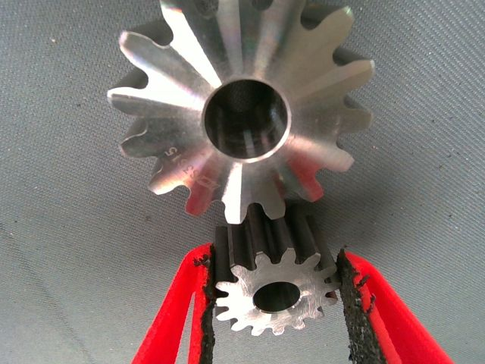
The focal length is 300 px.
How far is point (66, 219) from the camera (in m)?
0.10
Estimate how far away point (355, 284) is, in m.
0.08
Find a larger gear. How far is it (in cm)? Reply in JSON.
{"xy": [242, 114], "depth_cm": 8.4}
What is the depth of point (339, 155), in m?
0.06
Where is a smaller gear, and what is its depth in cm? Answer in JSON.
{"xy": [276, 291], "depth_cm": 9.7}
